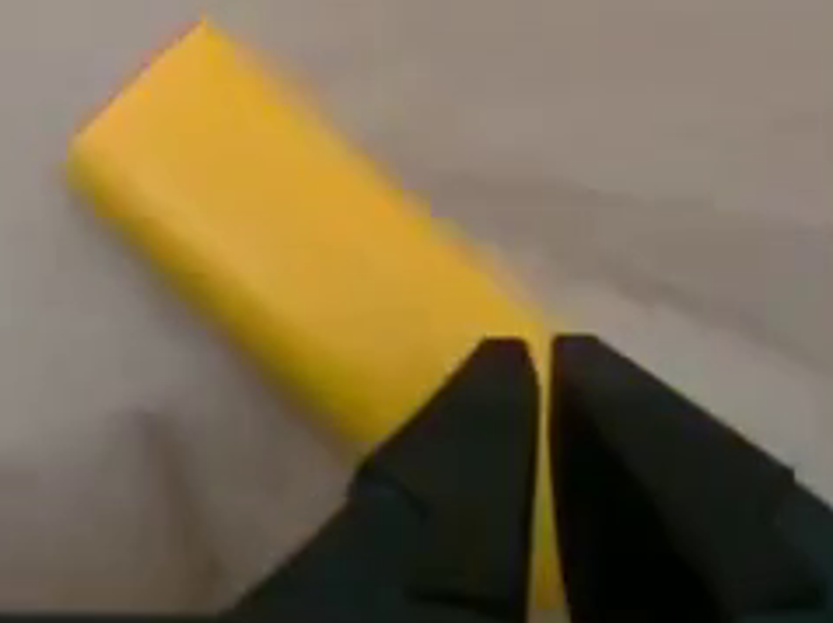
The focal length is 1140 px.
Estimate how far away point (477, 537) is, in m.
0.07
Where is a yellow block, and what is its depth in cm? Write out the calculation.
Position in the image: (285, 239)
Edges: (250, 352), (397, 188)
Size in pixels = sqrt((397 - 250)^2 + (352 - 188)^2) = 220 px
True size: about 2.5 cm
Depth = focal length * true size / size in pixels = 1140 * 2.5 / 220 = 13.0 cm
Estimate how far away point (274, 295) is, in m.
0.12
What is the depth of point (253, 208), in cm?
12.6
